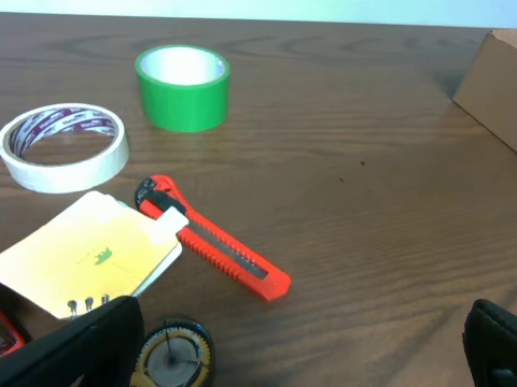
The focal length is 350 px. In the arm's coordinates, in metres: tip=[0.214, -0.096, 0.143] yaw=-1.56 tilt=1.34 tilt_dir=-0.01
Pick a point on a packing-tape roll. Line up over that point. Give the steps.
Packing-tape roll: at (64, 117)
Going straight down, the gripper lands: below the image
Gap right in the image ≈ -0.216 m
Gap up in the image ≈ 0.242 m
Image right, in the arm's axes = (cos(yaw), sin(yaw)) = (cos(-1.56), sin(-1.56)) = (0.011, -1.000)
Image up, in the arm's axes = (-sin(yaw), cos(yaw)) = (1.000, 0.011)
Move = gap right × image right + gap up × image up = -0.216 × (0.011, -1.000) + 0.242 × (1.000, 0.011) = (0.240, 0.219) m
Target = tip + move = (0.214, -0.096) + (0.240, 0.219) = (0.454, 0.123) m
Length of the move = √(0.240² + 0.219²) = 0.325 m
Lined up before moving (within 0.02 m)? 0.325 ≥ 0.02, so no
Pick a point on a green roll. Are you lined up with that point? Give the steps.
Green roll: at (183, 71)
Going straight down, the gripper lands: below the image
Gap right in the image ≈ -0.125 m
Gap up in the image ≈ 0.329 m
Image right, in the arm's axes = (cos(yaw), sin(yaw)) = (cos(-1.56), sin(-1.56)) = (0.011, -1.000)
Image up, in the arm's axes = (-sin(yaw), cos(yaw)) = (1.000, 0.011)
Move = gap right × image right + gap up × image up = -0.125 × (0.011, -1.000) + 0.329 × (1.000, 0.011) = (0.328, 0.129) m
Target = tip + move = (0.214, -0.096) + (0.328, 0.129) = (0.542, 0.033) m
Length of the move = √(0.328² + 0.129²) = 0.352 m
Lined up (within 0.02 m)? 0.352 ≥ 0.02, so no
